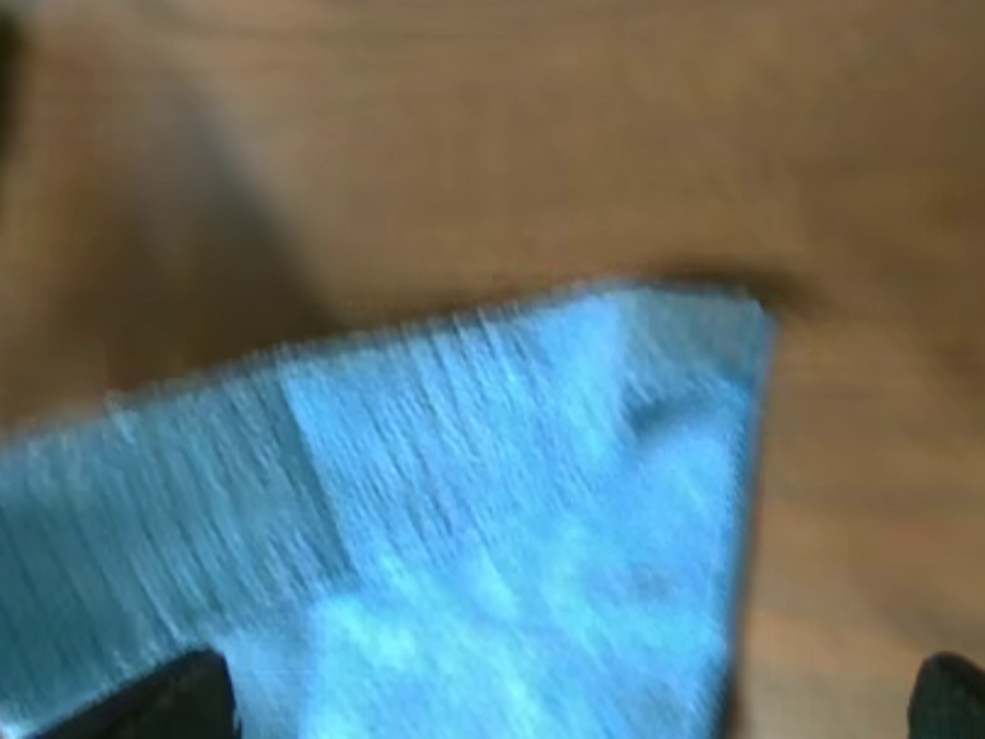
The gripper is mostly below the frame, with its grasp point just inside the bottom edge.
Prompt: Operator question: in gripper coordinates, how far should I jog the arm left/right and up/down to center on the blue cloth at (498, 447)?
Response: Shift 20 mm left and 33 mm down.

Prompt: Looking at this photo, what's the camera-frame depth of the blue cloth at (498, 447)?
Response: Approximately 234 mm.

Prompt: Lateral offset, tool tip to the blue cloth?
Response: Best guess: 20 mm left.

